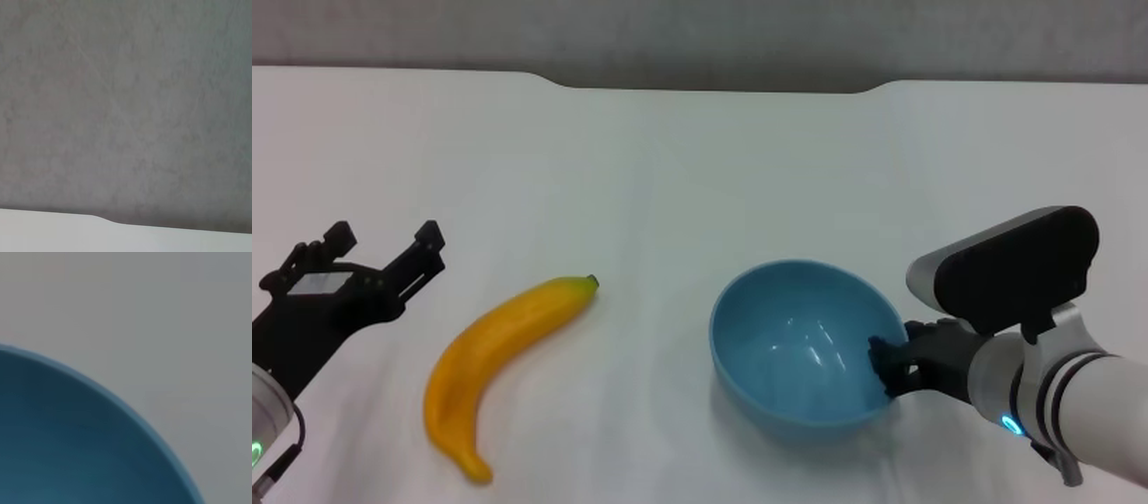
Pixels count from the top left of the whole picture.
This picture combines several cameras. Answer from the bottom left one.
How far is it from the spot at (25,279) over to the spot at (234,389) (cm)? ~12.8cm
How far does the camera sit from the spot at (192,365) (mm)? That's 327mm.
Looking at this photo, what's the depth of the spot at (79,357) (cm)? I'd say 31.8cm.
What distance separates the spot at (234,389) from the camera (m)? Somewhere near 0.321m.
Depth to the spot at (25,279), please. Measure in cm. The camera is 35.5cm from the spot at (25,279).
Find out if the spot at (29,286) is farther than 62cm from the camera no
